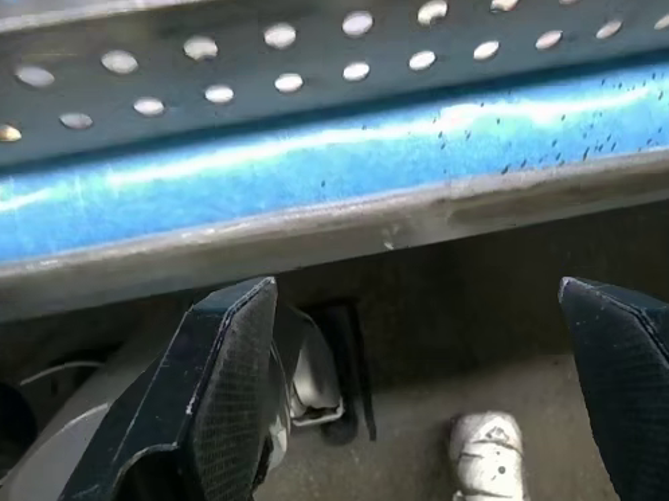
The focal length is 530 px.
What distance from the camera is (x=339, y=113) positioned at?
13.8 centimetres

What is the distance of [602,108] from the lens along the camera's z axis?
137mm

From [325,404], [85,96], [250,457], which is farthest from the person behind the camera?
[325,404]

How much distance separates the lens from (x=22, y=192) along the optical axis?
13.4 centimetres

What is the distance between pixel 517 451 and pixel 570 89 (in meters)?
0.626

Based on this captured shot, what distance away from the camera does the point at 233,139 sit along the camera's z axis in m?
0.136

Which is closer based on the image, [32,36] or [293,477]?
[32,36]

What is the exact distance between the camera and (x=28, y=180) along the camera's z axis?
0.135m

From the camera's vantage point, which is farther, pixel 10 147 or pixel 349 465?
pixel 349 465

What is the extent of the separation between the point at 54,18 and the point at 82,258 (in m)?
0.061

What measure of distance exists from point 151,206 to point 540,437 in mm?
809

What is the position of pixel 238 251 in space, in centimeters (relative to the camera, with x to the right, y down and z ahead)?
(-2.6, 0.0, 14.7)

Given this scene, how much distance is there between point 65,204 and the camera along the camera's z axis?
0.437 feet

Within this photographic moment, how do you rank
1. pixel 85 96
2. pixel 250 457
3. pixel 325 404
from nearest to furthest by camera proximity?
pixel 250 457, pixel 85 96, pixel 325 404

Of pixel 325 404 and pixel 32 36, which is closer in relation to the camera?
pixel 32 36

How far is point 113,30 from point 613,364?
10.5 centimetres

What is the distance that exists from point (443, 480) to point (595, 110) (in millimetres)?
749

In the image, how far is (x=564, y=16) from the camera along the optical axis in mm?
118

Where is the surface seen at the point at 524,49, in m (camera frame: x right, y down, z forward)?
(0.048, -0.051, 0.129)

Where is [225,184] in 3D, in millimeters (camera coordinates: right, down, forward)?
(-27, -17, 133)

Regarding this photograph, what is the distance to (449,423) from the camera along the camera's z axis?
31.21 inches

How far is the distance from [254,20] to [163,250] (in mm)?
63

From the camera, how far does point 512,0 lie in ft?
0.354
